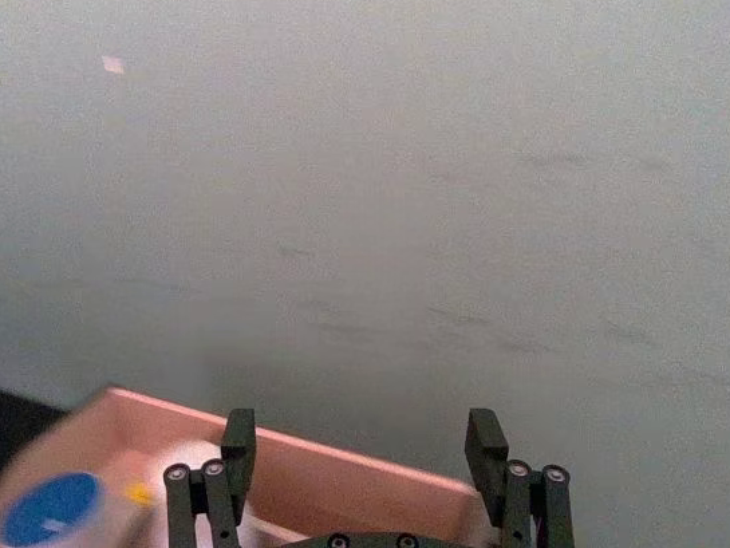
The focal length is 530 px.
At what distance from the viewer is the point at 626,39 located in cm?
25.6

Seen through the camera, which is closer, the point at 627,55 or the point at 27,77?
the point at 627,55

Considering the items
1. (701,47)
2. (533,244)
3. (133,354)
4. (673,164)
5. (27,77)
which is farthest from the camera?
(133,354)

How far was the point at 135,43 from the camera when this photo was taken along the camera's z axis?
0.362m

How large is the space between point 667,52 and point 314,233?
0.228 m

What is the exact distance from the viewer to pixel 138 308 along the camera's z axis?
47.8 centimetres

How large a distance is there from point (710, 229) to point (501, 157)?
111 mm

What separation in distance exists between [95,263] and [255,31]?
0.906 feet

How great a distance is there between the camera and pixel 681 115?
0.856 feet

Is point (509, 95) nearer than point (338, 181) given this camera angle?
Yes

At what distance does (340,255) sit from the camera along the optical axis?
0.370 m

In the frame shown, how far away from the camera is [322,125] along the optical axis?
0.334m

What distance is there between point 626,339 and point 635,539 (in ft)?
0.504

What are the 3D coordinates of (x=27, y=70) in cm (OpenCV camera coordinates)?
(-27.8, -16.8, 41.2)

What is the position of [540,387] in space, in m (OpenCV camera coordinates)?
(0.114, 0.074, 0.352)

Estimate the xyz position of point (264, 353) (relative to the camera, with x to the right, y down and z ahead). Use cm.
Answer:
(-8.4, 6.6, 43.7)

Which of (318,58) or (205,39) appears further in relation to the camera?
(205,39)

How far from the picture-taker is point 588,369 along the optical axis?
1.095 ft

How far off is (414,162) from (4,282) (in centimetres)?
48.5

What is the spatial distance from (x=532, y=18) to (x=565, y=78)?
0.035 m

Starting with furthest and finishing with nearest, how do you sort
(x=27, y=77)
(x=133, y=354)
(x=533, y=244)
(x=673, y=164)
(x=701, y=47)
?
(x=133, y=354), (x=27, y=77), (x=533, y=244), (x=673, y=164), (x=701, y=47)

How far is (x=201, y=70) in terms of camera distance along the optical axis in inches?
13.82

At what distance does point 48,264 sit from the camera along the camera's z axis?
1.658 feet
